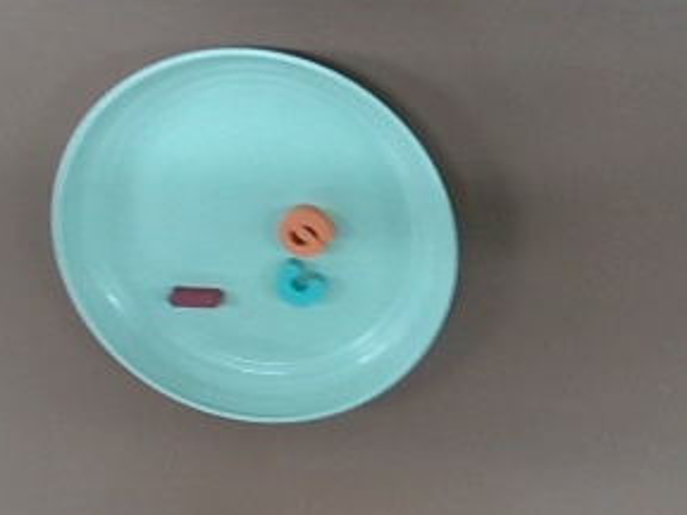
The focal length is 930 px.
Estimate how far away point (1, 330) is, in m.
0.52
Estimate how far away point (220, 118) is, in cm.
44.1
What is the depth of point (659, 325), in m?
0.45
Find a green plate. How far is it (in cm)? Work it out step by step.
Pixel: (182, 172)
Edges: (53, 236), (454, 236)
Span in the image = 454 - 53 = 401 px
Real span ≈ 19.5 cm
Depth = focal length × real span / span in the image = 930 × 19.5 / 401 = 45.2 cm
